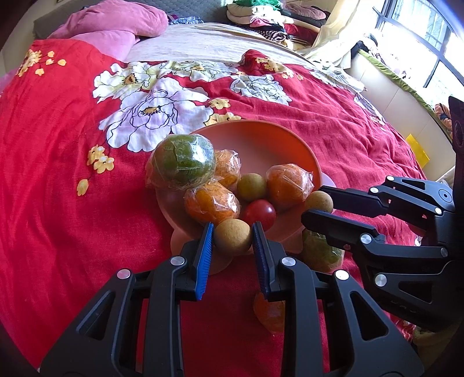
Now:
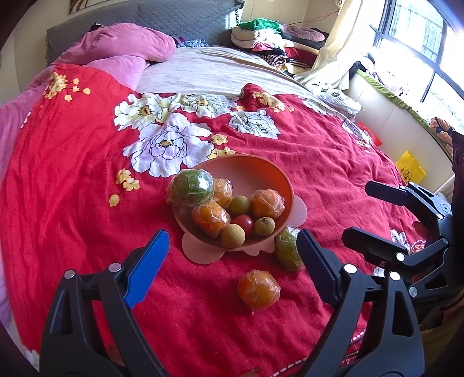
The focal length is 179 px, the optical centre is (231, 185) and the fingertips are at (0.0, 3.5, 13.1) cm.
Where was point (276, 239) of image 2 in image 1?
[305, 235]
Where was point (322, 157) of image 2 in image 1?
[343, 129]
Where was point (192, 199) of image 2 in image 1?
[183, 179]
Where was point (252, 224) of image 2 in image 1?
[273, 212]
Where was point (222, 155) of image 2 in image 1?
[224, 121]
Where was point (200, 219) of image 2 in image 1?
[197, 207]
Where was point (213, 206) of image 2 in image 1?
[216, 188]
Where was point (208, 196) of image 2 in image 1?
[206, 173]
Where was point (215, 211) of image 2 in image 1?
[218, 195]
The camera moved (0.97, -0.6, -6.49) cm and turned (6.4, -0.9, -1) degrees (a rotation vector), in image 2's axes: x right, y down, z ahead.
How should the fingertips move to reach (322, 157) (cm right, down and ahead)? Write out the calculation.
Match in image 1: (343, 129)
Lens distortion: too large to triangulate
Depth ≈ 30.2 cm
Right of the camera ≈ 17.1 cm
Down from the camera ≈ -5.3 cm
Offset = (right, down, depth) - fingertips = (17.1, -5.3, 30.2) - (0.0, 3.5, 13.1) = (17.1, -8.8, 17.1) cm
Between the fingers? no
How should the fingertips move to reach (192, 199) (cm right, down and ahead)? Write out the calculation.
Match in image 1: (183, 179)
Lens distortion: small
With the camera's turn undone = (183, 179) rotated by (-6.4, 0.9, 1) degrees = (186, 198)
Shift in x = 186 - 192 = -6 px, too small to triangulate
Depth ≈ 17.8 cm
Right of the camera = (x - centre x) · depth / focal length = (192 - 231) · 17.8 / 179 = -3.9 cm
Down from the camera = (y - centre y) · depth / focal length = (199 - 185) · 17.8 / 179 = 1.4 cm
Offset = (right, down, depth) - fingertips = (-3.9, 1.4, 17.8) - (0.0, 3.5, 13.1) = (-3.9, -2.1, 4.7) cm
Between the fingers? no
